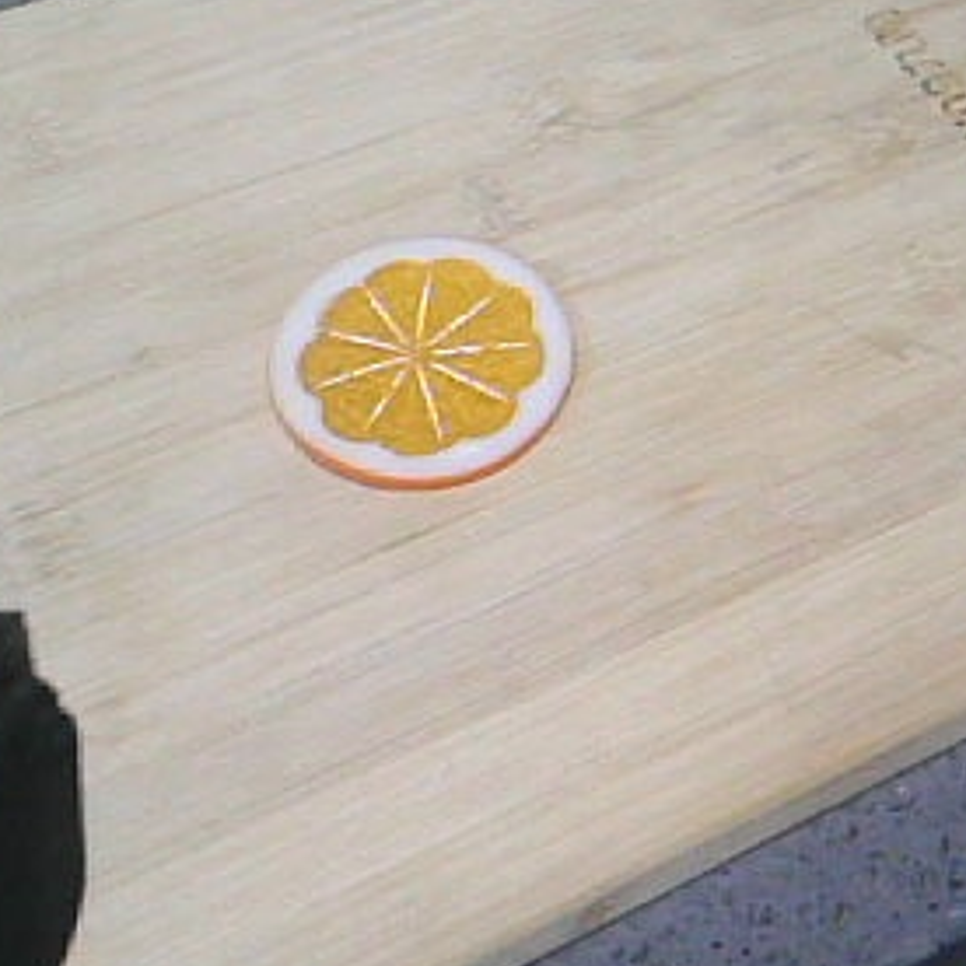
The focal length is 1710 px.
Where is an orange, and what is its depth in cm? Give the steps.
Pixel: (421, 358)
Edges: (271, 362), (572, 362)
Apparent size = 572 − 271 = 301 px
True size ≈ 5.7 cm
Distance from the camera = focal length × true size / apparent size = 1710 × 5.7 / 301 = 32.4 cm
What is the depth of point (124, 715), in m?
0.29
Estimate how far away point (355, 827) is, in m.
0.28
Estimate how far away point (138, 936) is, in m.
0.27
